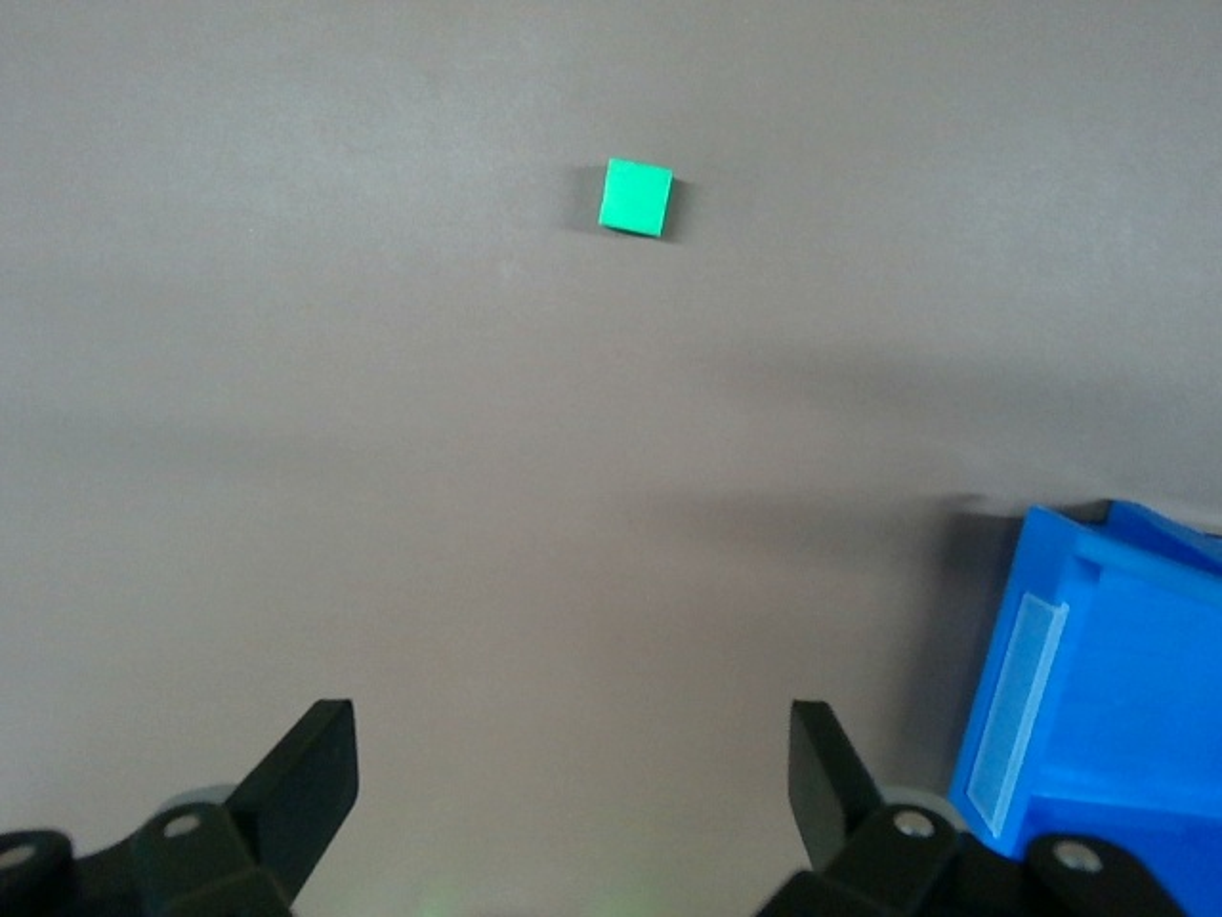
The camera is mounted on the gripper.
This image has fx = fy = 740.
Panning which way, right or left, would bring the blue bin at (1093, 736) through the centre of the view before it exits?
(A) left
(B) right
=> (B)
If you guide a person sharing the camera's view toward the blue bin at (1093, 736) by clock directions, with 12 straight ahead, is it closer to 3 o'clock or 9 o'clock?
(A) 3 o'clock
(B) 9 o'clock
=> (A)
